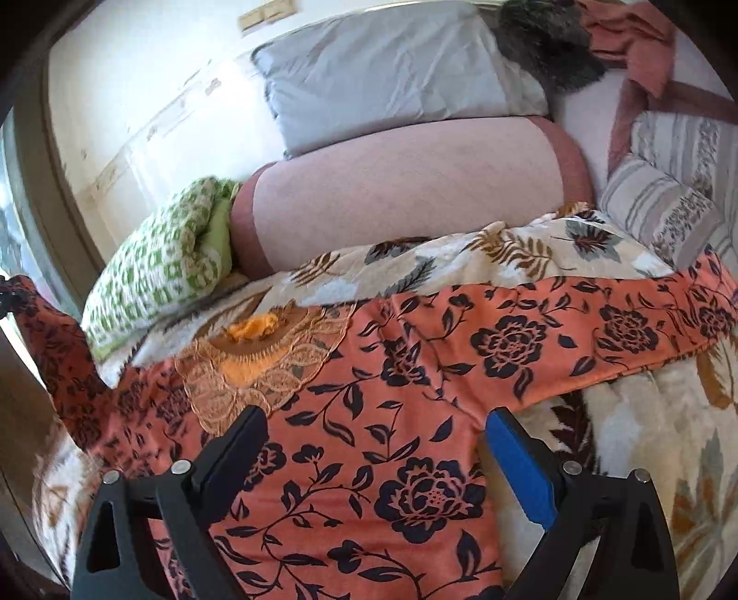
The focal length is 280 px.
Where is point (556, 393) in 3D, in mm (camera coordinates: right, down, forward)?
(137, 51, 178)

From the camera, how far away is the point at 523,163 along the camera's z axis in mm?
428

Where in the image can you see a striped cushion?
(660, 203)

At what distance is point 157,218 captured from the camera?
0.480 metres

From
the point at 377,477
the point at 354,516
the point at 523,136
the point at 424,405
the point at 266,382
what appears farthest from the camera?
the point at 523,136

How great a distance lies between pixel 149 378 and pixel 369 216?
0.467 m

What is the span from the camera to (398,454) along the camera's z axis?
19.5 cm

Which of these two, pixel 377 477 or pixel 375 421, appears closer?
pixel 377 477

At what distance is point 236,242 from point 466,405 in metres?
0.569

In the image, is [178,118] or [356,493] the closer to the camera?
[356,493]

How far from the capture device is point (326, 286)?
43.0cm

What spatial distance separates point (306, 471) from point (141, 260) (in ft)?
1.817

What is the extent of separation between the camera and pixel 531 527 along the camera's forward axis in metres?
0.129

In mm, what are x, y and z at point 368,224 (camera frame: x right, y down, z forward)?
(-12, -186, 502)

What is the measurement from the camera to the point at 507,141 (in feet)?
1.411

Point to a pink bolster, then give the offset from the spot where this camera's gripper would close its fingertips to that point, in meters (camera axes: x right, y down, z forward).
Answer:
(406,185), offset (0.057, -0.292, 0.343)

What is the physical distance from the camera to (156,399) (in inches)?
11.98

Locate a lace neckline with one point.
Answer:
(258, 365)

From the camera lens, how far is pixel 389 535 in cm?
14.1

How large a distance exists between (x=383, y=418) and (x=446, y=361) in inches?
2.92

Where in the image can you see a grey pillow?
(392, 69)

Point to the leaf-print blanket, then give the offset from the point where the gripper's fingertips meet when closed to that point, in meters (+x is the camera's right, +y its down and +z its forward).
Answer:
(461, 259), offset (0.117, -0.126, 0.235)
